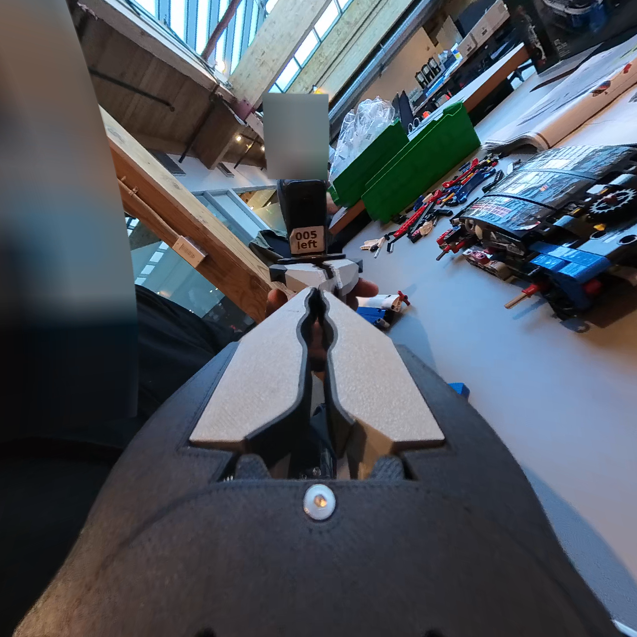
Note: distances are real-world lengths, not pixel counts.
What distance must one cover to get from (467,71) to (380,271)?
407.6 cm

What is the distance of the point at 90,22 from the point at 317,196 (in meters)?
3.971

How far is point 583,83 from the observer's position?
38.7cm

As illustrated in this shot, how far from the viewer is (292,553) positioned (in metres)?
0.043

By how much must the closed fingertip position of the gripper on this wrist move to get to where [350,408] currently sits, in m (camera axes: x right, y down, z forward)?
(0.009, 0.038, -0.080)

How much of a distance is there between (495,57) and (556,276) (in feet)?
15.451

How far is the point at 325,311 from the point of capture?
11.9 centimetres

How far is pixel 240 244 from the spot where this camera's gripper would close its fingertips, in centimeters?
117.5

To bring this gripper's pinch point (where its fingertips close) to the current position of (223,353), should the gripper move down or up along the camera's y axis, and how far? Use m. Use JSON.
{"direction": "down", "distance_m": 0.026}

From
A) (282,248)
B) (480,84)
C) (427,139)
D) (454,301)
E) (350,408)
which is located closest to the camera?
(350,408)

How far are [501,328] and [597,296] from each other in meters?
0.062

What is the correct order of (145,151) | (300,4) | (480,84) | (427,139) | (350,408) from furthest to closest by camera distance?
(300,4)
(145,151)
(480,84)
(427,139)
(350,408)

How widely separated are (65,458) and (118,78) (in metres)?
4.577

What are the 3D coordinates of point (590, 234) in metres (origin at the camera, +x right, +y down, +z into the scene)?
(0.158, -0.049, 0.156)

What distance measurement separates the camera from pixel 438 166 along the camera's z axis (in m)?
0.642

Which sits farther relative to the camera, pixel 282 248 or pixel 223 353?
pixel 282 248

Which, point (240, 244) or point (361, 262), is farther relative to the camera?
point (240, 244)

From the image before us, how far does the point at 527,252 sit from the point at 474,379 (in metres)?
0.096

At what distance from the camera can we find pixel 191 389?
7.7 centimetres

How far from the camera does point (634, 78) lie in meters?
0.306

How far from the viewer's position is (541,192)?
0.612 ft

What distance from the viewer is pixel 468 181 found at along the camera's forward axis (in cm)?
46.0

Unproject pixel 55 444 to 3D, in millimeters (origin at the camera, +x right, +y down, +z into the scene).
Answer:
(-190, 92, 194)

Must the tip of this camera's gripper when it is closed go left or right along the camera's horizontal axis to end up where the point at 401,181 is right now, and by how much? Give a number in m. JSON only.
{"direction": "right", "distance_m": 0.207}

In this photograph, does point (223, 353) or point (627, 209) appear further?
point (627, 209)

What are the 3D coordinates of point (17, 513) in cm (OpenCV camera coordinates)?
(-19.0, 12.3, 16.9)

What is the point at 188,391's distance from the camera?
0.077m
